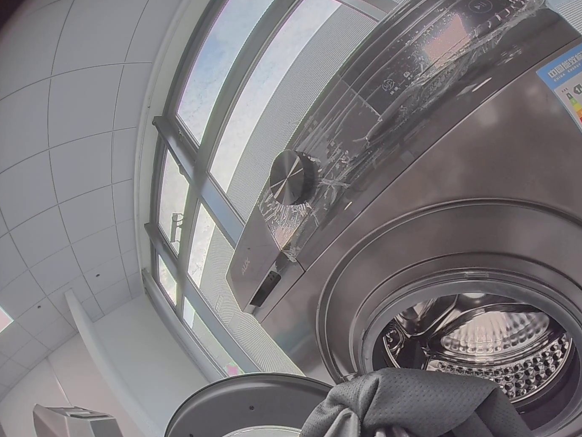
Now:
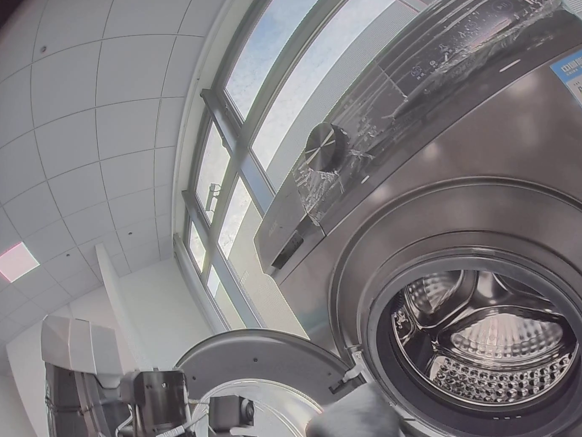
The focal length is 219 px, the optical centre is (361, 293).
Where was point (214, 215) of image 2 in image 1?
[180, 246]
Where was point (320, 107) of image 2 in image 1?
[275, 122]
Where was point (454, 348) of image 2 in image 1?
[445, 350]
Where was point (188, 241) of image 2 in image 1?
[157, 275]
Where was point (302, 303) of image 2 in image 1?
[288, 337]
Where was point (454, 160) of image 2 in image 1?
[439, 182]
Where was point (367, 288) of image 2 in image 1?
[357, 318]
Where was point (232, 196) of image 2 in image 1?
[196, 223]
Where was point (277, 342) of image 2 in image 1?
[271, 385]
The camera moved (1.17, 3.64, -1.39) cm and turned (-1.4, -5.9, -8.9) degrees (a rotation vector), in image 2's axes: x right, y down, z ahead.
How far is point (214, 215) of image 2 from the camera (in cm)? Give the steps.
In image 1: (180, 246)
Lens distortion: too large to triangulate
Depth ~ 219.6 cm
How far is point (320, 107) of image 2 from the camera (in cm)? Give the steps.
In image 1: (275, 122)
Lens distortion: too large to triangulate
Depth ~ 99.7 cm
